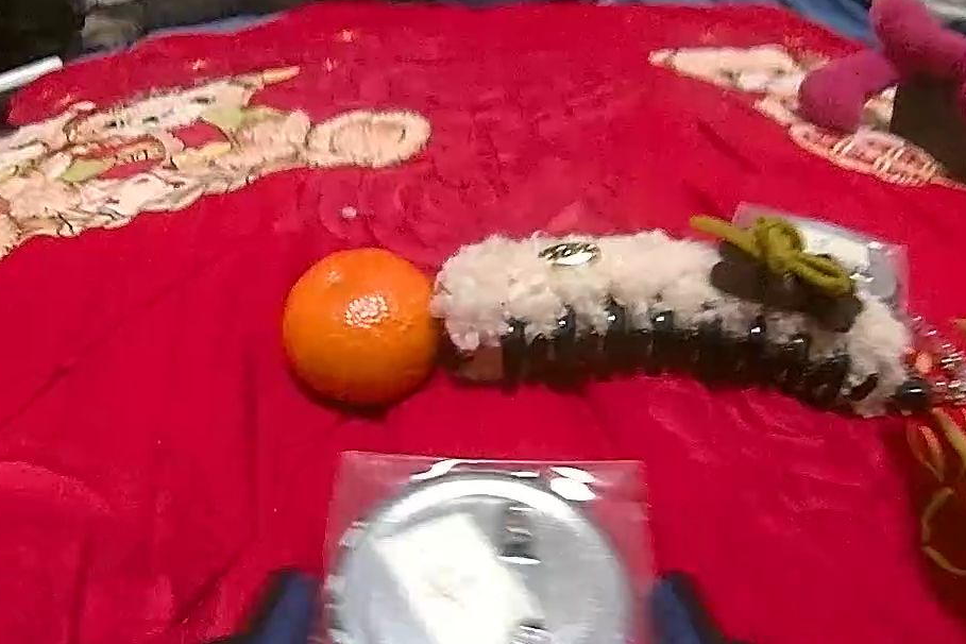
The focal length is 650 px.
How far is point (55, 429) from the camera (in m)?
0.143
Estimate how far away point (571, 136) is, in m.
0.297
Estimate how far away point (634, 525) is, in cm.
12.0
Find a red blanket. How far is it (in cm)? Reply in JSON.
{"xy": [53, 428], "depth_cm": 14.3}
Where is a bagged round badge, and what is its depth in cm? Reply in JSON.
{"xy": [486, 604], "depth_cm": 10.8}
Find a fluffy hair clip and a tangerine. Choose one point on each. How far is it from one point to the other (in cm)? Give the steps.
Fluffy hair clip: pixel (664, 317), depth ≈ 14.6 cm
Tangerine: pixel (358, 325), depth ≈ 14.0 cm
Difference across the image ≈ 7.0 cm
Depth difference = 14.6 - 14.0 = 0.6 cm
Straight-line distance = sqrt(difference across the image^2 + depth difference^2) = sqrt(7.0^2 + 0.6^2) = 7.0 cm
